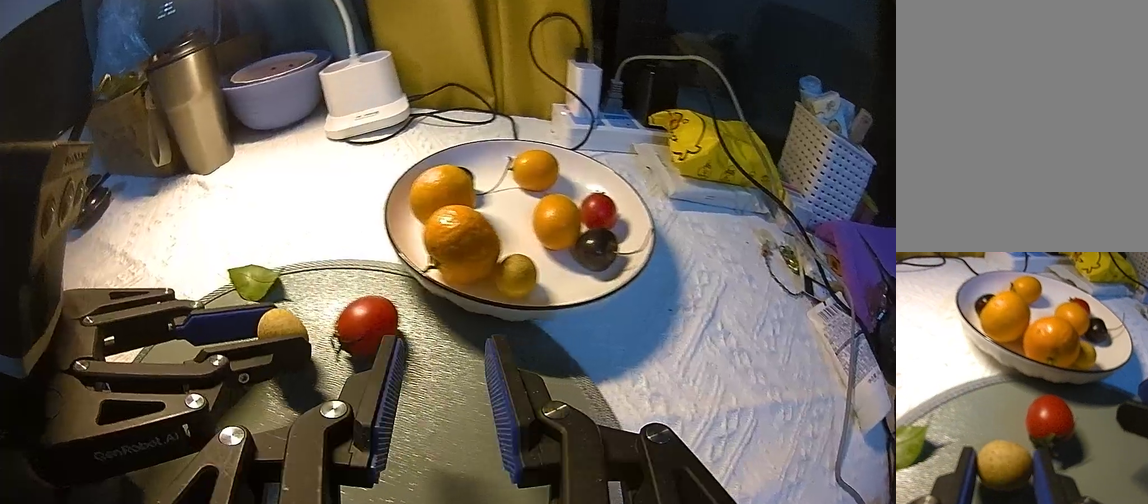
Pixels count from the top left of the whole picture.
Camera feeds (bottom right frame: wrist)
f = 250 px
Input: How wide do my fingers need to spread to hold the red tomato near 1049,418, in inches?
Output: About 1.1 inches.
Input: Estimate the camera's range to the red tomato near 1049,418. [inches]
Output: About 5.6 inches.
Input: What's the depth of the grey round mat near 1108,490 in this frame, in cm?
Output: About 14.4 centimeters.
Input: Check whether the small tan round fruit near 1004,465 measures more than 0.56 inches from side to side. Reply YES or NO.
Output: YES.
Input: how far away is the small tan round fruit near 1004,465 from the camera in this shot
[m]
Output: About 0.108 meters.
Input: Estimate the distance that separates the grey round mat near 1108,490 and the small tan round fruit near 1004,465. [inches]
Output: About 3.2 inches.
